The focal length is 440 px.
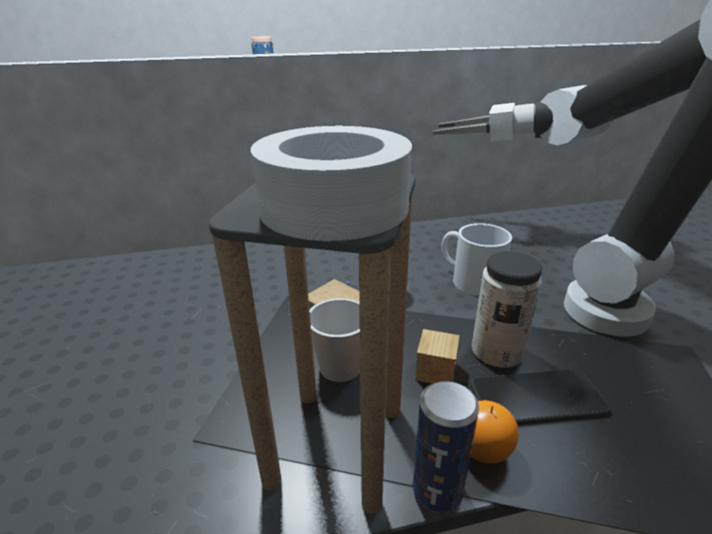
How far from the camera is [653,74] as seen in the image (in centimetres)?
59.1

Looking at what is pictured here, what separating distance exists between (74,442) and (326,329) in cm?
33.2

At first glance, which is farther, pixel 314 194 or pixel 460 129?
pixel 460 129

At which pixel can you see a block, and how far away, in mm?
(436, 356), 573 mm

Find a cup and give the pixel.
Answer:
(336, 347)

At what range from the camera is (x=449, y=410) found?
38.7cm

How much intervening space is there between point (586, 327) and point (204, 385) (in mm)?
581

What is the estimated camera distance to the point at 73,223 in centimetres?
95.4

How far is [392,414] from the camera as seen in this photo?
545mm

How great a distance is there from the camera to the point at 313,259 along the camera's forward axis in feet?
2.951

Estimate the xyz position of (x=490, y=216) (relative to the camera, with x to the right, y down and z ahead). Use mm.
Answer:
(326, -122, 1072)

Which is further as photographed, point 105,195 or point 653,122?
point 653,122

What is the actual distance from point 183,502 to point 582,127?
828 mm

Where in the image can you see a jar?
(506, 308)

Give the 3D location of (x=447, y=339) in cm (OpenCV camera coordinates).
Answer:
(12.5, 9.9, 59.9)

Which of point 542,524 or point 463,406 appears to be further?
point 542,524

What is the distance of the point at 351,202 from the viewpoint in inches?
11.00

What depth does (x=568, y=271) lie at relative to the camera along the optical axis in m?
0.847

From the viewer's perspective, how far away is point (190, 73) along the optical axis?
0.863 metres

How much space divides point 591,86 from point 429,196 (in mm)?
454
